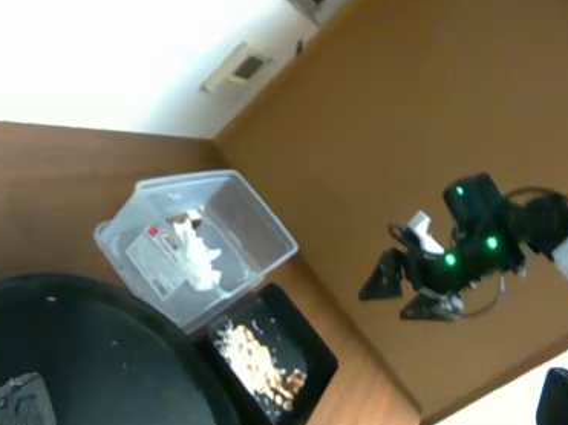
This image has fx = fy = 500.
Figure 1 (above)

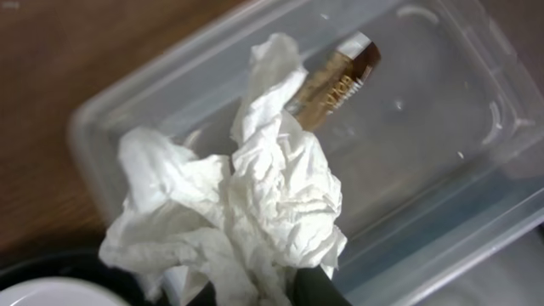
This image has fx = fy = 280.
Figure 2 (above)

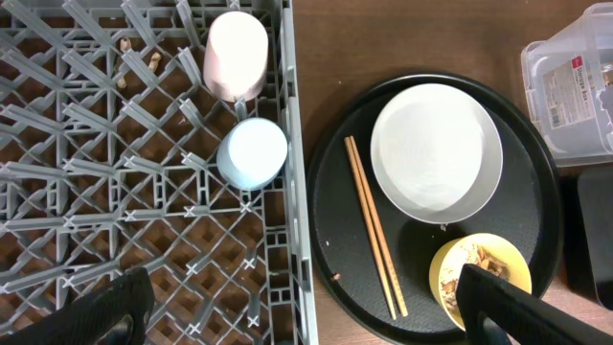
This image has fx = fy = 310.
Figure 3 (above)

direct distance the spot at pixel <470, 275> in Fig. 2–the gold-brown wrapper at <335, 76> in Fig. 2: 21.7 cm
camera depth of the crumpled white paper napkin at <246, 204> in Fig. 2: 9.4 cm
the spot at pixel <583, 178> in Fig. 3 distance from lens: 41.3 cm
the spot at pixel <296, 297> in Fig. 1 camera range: 100.2 cm
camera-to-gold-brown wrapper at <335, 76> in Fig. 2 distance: 24.8 cm
